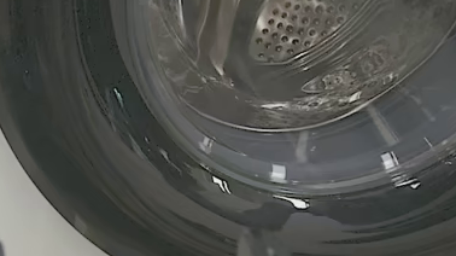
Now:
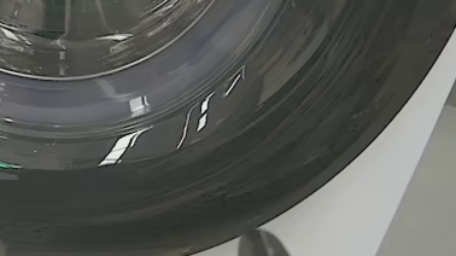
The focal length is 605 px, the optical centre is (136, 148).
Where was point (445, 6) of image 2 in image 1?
out of view
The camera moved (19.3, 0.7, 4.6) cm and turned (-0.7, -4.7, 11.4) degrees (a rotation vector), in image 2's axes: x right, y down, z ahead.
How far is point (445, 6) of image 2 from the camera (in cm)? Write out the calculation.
Match in image 1: out of view, so can't triangulate
Depth ≈ 33.5 cm
